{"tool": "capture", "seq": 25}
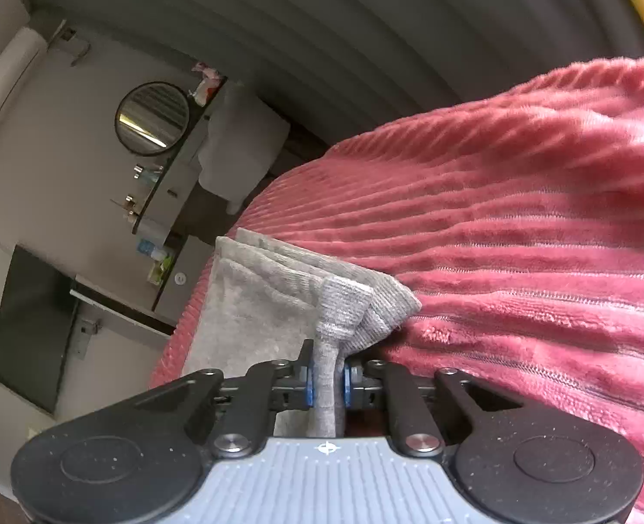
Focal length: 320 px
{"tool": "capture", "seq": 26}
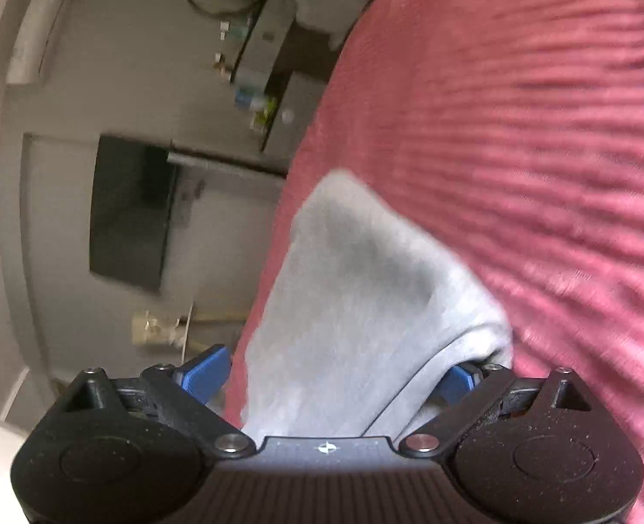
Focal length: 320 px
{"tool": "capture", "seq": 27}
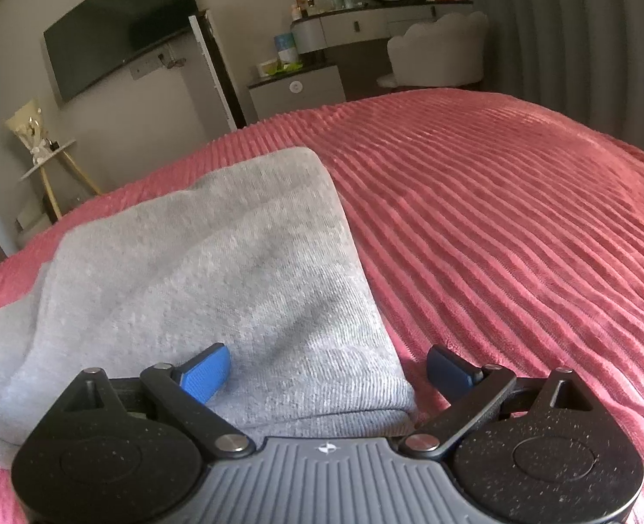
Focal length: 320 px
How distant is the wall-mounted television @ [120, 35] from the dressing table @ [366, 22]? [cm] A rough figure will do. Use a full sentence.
The dressing table @ [366, 22] and the wall-mounted television @ [120, 35] are 137 cm apart.
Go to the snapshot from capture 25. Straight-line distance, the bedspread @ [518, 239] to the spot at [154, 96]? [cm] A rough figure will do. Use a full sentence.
The 3D distance between the bedspread @ [518, 239] and the spot at [154, 96] comes to 204 cm.
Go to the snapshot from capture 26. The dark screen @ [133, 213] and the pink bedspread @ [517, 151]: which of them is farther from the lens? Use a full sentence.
Of the dark screen @ [133, 213] and the pink bedspread @ [517, 151], the camera is farther from the dark screen.
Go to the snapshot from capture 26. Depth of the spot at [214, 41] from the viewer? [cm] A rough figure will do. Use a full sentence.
The z-distance from the camera to the spot at [214, 41] is 142 cm.
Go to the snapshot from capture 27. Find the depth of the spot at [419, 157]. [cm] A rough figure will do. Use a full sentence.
Seen from the camera, the spot at [419, 157] lies at a depth of 30 cm.
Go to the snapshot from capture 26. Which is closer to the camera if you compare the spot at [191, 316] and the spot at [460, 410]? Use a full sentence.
Comparing the spot at [191, 316] and the spot at [460, 410], the smaller distance from the camera belongs to the spot at [460, 410].
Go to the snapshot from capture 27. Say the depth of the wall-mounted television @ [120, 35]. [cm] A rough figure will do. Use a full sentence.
From where the picture was taken, the wall-mounted television @ [120, 35] is about 122 cm away.
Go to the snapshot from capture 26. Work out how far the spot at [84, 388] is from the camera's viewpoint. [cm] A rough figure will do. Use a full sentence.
The z-distance from the camera to the spot at [84, 388] is 7 cm.
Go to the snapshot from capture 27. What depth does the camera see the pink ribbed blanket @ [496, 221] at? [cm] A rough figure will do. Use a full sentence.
Seen from the camera, the pink ribbed blanket @ [496, 221] lies at a depth of 20 cm.
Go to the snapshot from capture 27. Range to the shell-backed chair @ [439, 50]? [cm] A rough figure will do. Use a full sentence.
The distance between the lens and the shell-backed chair @ [439, 50] is 102 cm.
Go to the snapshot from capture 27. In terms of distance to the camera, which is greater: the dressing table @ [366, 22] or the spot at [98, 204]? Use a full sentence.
Ranking the dressing table @ [366, 22] and the spot at [98, 204] by depth, the farther comes out as the dressing table @ [366, 22].
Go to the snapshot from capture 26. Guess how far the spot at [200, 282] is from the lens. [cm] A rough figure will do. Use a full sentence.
The photo places the spot at [200, 282] at a depth of 220 cm.
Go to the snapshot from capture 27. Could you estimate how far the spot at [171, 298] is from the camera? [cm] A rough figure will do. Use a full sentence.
In camera coordinates, the spot at [171, 298] has a depth of 19 cm.
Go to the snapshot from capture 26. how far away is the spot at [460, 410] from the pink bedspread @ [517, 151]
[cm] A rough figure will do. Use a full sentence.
The actual distance between the pink bedspread @ [517, 151] and the spot at [460, 410] is close to 14 cm.
